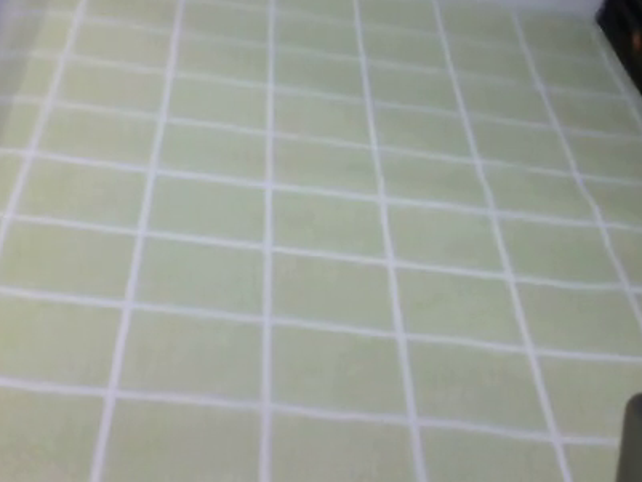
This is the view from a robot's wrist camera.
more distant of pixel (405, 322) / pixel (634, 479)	pixel (405, 322)
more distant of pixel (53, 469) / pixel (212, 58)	pixel (212, 58)
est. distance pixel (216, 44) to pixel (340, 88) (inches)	2.7
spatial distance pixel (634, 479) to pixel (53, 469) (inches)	8.2
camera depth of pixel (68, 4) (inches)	19.8
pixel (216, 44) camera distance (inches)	19.6
